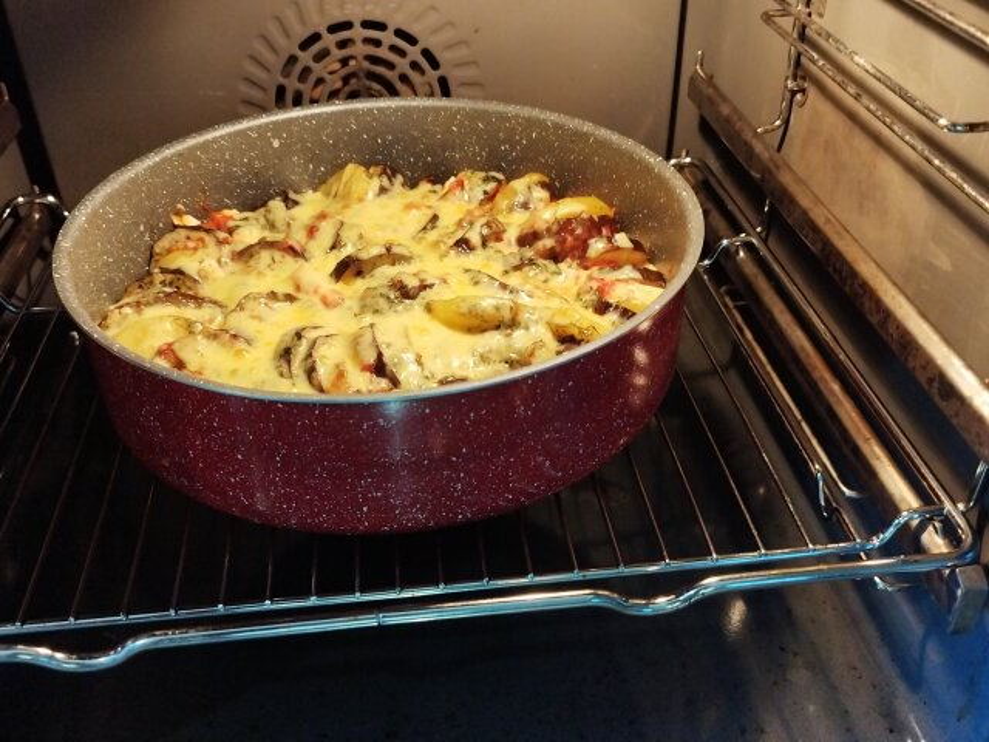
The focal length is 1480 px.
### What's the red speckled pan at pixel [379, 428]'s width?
0.246m.

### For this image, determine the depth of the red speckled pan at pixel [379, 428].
0.581m.

